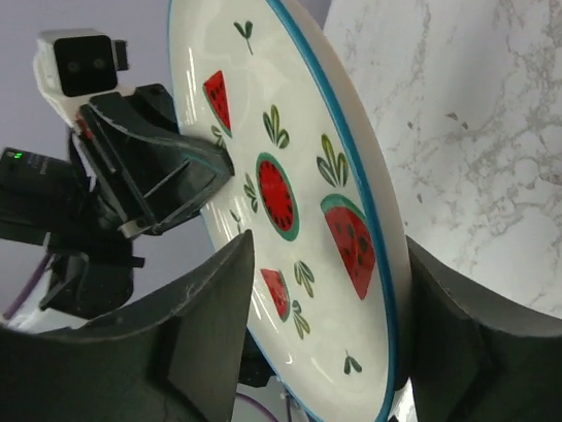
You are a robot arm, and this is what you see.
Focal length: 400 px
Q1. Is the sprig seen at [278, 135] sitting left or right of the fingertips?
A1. left

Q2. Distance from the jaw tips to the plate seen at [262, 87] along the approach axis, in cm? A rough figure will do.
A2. roughly 6 cm

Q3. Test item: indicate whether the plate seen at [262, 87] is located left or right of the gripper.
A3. left

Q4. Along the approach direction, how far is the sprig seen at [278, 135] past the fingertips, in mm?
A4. roughly 41 mm

